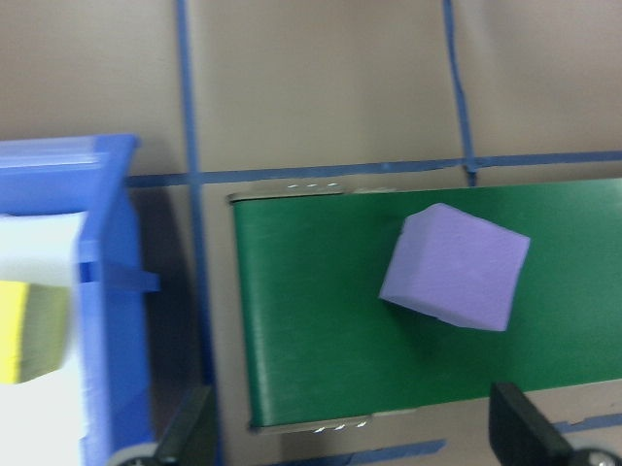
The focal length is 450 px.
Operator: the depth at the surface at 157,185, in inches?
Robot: About 14.8 in from the camera.
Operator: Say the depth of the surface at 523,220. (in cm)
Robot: Looks like 33.0 cm.
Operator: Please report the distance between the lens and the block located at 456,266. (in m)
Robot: I'd estimate 0.278 m.
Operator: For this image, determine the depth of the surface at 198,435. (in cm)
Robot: 12.2 cm.
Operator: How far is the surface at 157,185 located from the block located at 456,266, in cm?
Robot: Roughly 24.6 cm in a straight line.
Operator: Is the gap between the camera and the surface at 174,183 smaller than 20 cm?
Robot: No
